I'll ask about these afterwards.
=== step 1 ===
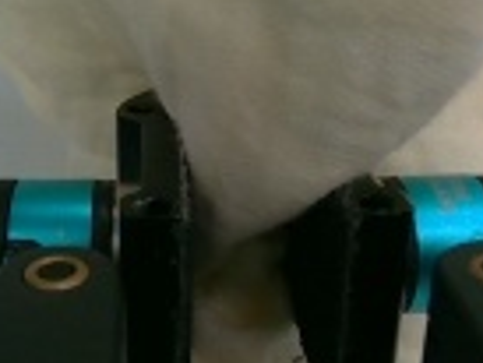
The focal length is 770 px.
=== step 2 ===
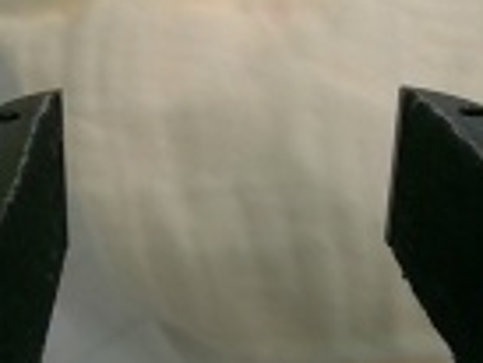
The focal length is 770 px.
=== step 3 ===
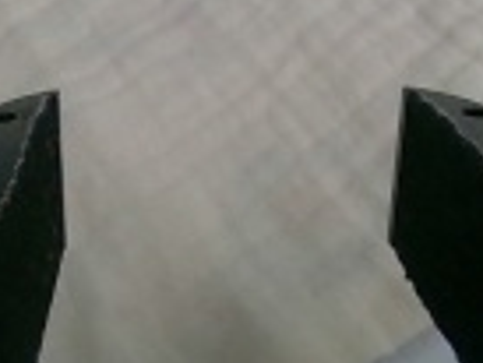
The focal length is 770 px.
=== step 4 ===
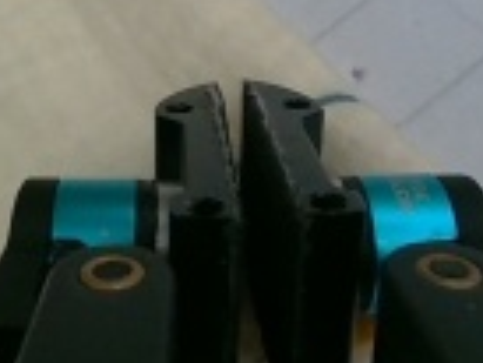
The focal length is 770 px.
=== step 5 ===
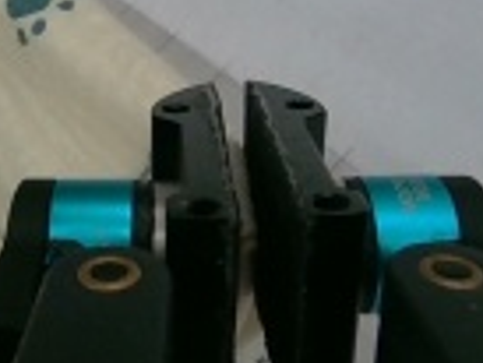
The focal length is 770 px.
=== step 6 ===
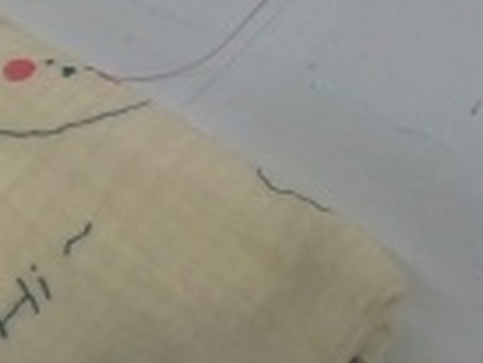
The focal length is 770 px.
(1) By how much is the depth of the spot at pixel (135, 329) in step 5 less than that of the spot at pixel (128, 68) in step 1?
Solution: 55 millimeters
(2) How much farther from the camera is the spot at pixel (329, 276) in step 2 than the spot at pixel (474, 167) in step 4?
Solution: 38 millimeters
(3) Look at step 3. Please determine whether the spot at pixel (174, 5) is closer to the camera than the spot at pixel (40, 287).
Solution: no
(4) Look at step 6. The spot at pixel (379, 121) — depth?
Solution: 176 millimeters
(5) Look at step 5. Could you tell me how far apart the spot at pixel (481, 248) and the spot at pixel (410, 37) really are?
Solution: 96 millimeters
